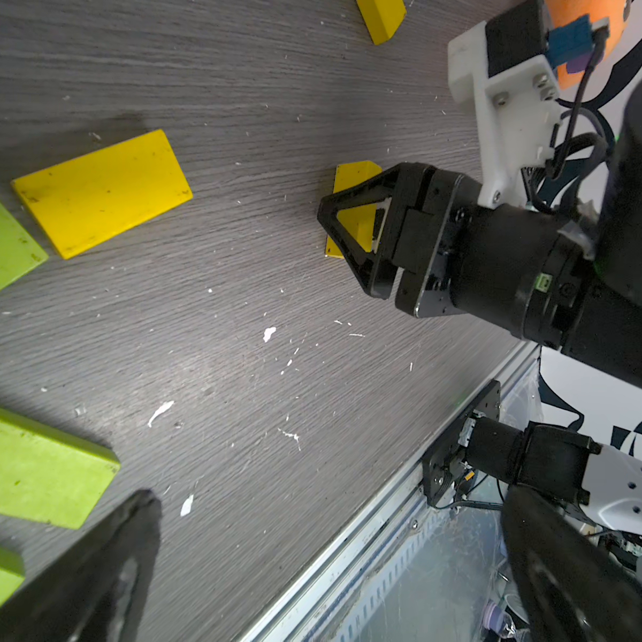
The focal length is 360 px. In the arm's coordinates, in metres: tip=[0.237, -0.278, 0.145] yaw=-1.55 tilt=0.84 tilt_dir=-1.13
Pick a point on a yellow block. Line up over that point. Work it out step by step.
Yellow block: pixel (114, 188)
Spot straight below the gripper: (146, 385)
Offset right in the picture ≈ -0.011 m
Offset up in the picture ≈ 0.088 m
Picture right, in the arm's axes = (cos(yaw), sin(yaw)) = (cos(-1.55), sin(-1.55)) = (0.021, -1.000)
Picture up, in the arm's axes = (-sin(yaw), cos(yaw)) = (1.000, 0.021)
Move = offset right × picture right + offset up × picture up = -0.011 × (0.021, -1.000) + 0.088 × (1.000, 0.021) = (0.088, 0.013) m
Goal = tip + move = (0.237, -0.278) + (0.088, 0.013) = (0.325, -0.265) m
Distance to move = √(0.088² + 0.013²) = 0.089 m
Lined up before the move (within 0.02 m)? 0.089 ≥ 0.02, so no
